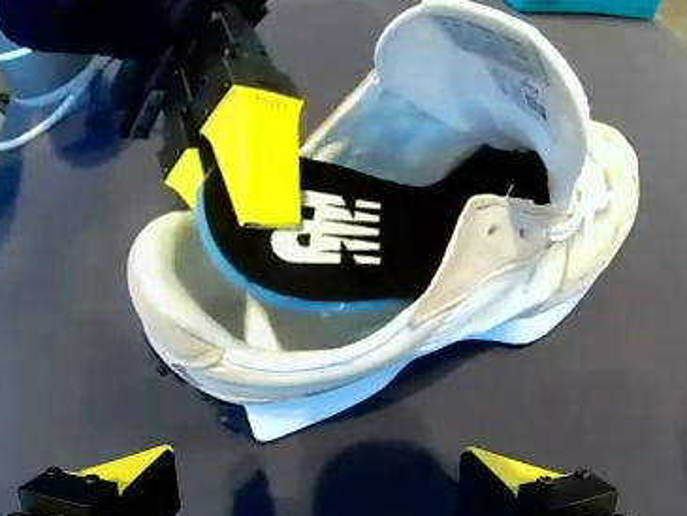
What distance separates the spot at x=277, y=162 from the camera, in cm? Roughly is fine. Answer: Around 11 cm
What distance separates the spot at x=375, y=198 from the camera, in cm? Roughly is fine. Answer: Around 14 cm
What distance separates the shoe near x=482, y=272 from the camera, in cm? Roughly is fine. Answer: Around 12 cm
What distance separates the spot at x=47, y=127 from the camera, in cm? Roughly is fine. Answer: Around 34 cm
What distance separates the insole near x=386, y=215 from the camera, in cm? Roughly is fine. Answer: Around 14 cm
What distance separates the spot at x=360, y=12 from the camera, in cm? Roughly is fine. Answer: Around 36 cm
